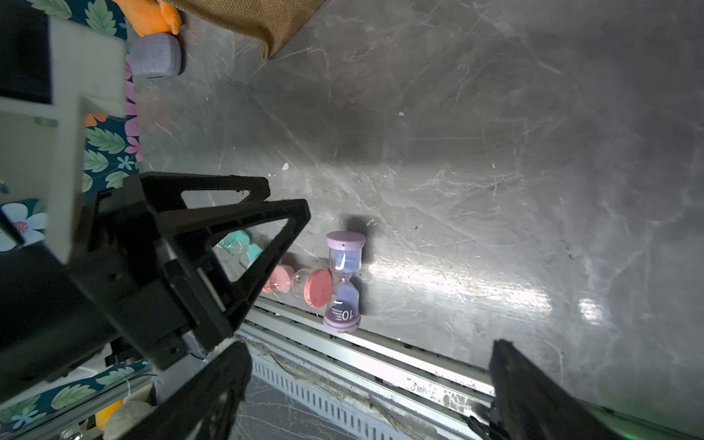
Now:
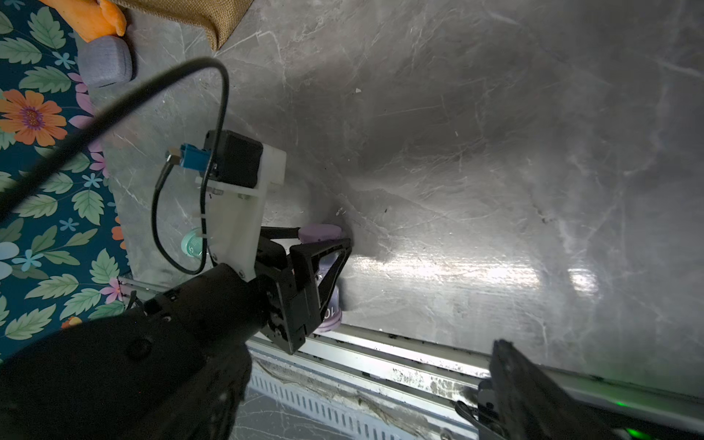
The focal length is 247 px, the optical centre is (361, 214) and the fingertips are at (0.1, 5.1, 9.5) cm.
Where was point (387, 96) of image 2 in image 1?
[430, 123]
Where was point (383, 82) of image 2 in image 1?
[427, 110]
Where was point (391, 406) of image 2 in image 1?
[402, 413]
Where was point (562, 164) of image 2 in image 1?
[593, 206]
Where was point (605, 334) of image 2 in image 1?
[620, 370]
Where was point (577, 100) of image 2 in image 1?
[612, 150]
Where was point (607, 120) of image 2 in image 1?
[640, 171]
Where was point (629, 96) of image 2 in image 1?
[663, 153]
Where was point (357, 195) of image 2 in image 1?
[389, 210]
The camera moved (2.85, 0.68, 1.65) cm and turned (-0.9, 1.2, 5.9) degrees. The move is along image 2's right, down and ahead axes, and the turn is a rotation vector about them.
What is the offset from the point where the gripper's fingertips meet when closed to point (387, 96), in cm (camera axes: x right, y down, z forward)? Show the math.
Same point in image 1: (430, 123)
Lens distortion: small
Without the rotation = (430, 123) rotated by (0.9, -1.2, -5.9) degrees = (415, 113)
Disparity in x = 415 - 387 = 28 px
Pixels from centre = 415 - 361 = 54 px
Depth = (focal length * move right - pixels from centre * move ahead) / disparity = (247 * 2.85 - 54 * 1.65) / 28 = (703.95 - 89.1) / 28 = 614.85 / 28 = 22.0 cm
Right of the camera ~ 2.3 cm
Down from the camera ~ -9.9 cm
Offset = (right, down, depth) - fingertips = (2.3, -9.9, 22.0) - (0.1, 5.1, 9.5) = (2.2, -15.0, 12.5) cm
Is that point where the fingertips would close? no
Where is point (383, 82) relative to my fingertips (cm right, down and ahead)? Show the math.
Same point in image 1: (427, 110)
Lens distortion: small
Without the rotation = (427, 110) rotated by (0.9, -1.2, -5.9) degrees = (411, 100)
Disparity in x = 411 - 383 = 28 px
Pixels from centre = 411 - 361 = 50 px
Depth = (focal length * move right - pixels from centre * move ahead) / disparity = (247 * 2.85 - 50 * 1.65) / 28 = (703.95 - 82.5) / 28 = 621.45 / 28 = 22.2 cm
Right of the camera ~ 1.9 cm
Down from the camera ~ -11.1 cm
Offset = (right, down, depth) - fingertips = (1.9, -11.1, 22.2) - (0.1, 5.1, 9.5) = (1.8, -16.2, 12.7) cm
Is that point where the fingertips would close? no
